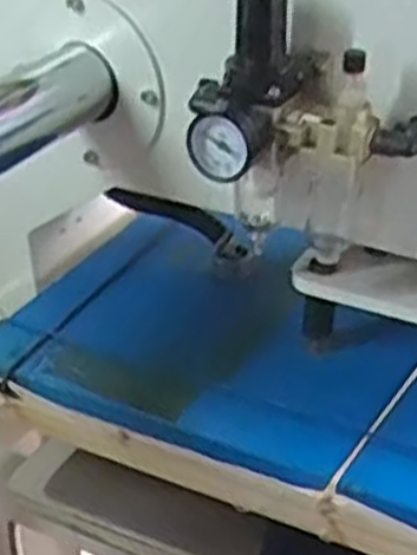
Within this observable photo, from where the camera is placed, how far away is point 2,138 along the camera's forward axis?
69.9cm

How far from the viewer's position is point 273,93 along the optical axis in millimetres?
535

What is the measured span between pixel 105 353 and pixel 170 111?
0.178 metres

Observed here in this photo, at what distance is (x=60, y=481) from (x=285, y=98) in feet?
1.184

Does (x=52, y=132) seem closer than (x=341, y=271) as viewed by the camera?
No

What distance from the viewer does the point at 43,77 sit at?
2.204ft

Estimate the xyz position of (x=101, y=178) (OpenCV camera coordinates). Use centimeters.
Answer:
(-8.0, -7.2, 70.4)

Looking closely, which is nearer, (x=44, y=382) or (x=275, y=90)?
(x=275, y=90)

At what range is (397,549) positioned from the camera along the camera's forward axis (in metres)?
0.549

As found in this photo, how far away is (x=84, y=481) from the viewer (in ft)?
2.340

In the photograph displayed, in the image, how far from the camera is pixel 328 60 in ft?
1.834

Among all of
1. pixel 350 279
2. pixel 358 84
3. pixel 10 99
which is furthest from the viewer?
pixel 10 99

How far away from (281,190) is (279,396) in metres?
0.138

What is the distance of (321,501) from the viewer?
1.836ft

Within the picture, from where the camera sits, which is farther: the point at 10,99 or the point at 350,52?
the point at 10,99

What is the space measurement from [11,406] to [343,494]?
0.258 metres

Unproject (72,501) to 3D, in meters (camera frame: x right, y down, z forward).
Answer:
(-0.109, 0.179, 0.724)

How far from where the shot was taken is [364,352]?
2.088 feet

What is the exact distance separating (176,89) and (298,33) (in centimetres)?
10.2

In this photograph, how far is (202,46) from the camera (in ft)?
1.971

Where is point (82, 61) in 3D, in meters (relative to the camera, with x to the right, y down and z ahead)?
(-0.085, -0.144, 0.651)

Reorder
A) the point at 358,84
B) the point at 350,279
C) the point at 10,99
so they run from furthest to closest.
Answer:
1. the point at 10,99
2. the point at 350,279
3. the point at 358,84

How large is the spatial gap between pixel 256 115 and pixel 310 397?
0.630 feet
